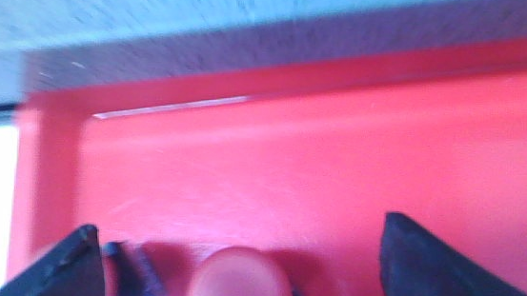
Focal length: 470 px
Centering the tool tip on the red tray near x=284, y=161 calls for a sideways translation of 0.022 m right.
The alignment correction needed for the red button near x=240, y=294 in the gripper frame is 0.002 m left and 0.041 m down.
The remaining forward travel before the fingers are even with the red tray is 0.133 m.
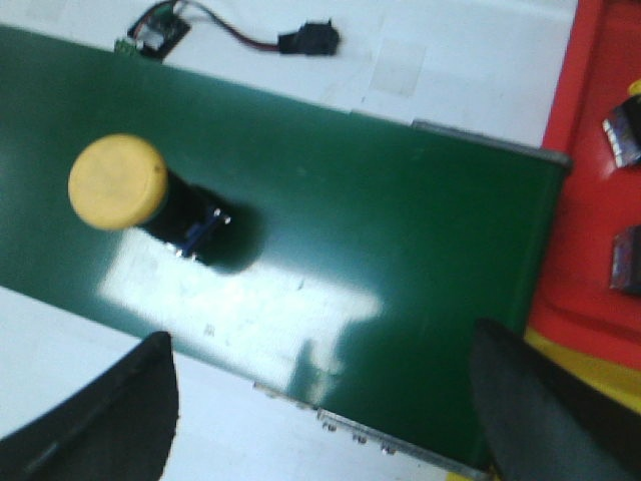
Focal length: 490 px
Centering the tool tip on the yellow button near x=118, y=174 calls for a sideways translation of 0.075 m left.
The remaining forward travel before the fingers are even with the yellow button near x=118, y=174 is 0.075 m.
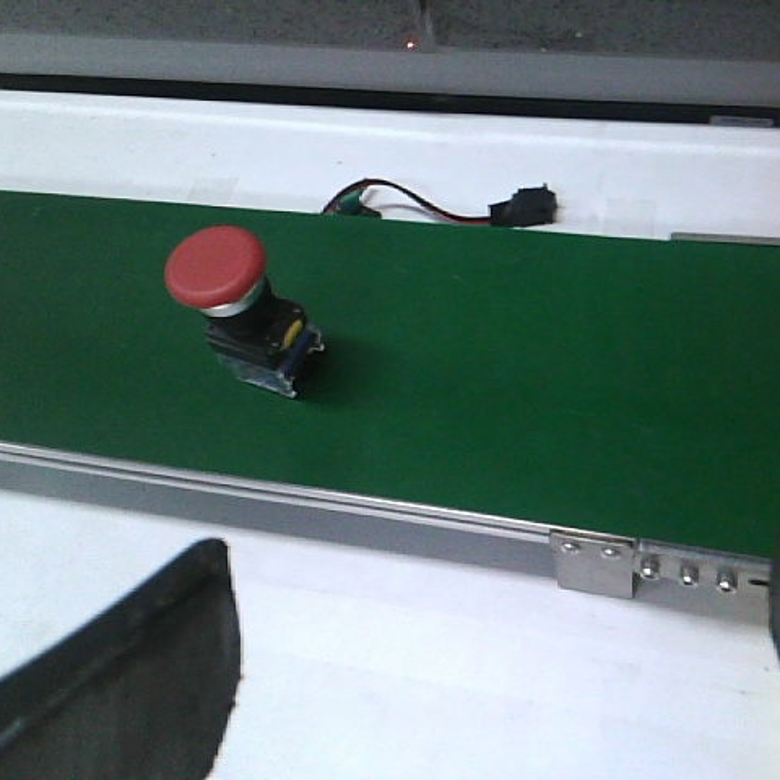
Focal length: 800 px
Centering the tool tip on the red button near x=213, y=268 calls for a sideways translation of 0.107 m left.
The remaining forward travel before the fingers are even with the red button near x=213, y=268 is 0.189 m.
